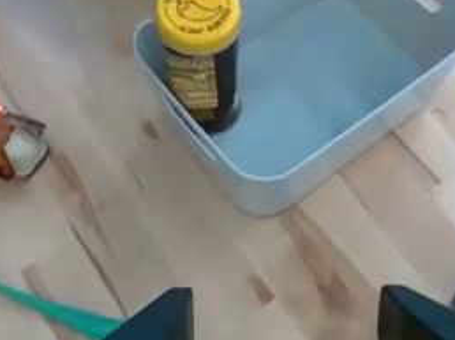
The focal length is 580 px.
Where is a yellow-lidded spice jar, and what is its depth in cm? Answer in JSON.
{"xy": [198, 2], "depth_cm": 32.6}
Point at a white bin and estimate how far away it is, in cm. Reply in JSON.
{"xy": [355, 39], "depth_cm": 44.8}
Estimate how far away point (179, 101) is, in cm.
37.5
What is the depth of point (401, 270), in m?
0.385
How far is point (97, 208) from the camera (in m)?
0.401
